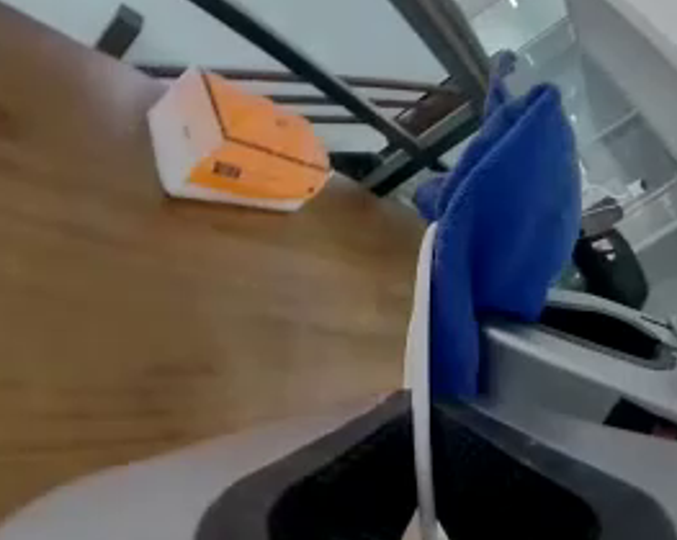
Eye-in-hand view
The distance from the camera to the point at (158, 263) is eleven inches.
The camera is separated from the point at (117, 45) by sixty-seven inches.
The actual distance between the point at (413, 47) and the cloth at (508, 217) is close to one hundred three inches.
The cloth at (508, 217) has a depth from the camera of five inches.
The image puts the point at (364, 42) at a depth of eighty-five inches.
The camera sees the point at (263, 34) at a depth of nineteen inches.
